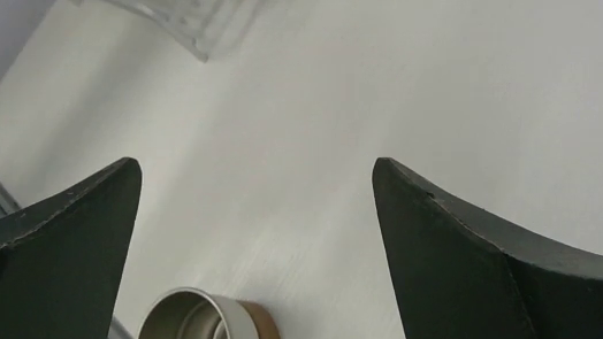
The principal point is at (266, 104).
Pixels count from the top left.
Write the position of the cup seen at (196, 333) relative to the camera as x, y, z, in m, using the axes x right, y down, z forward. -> -0.053, 0.172, 0.336
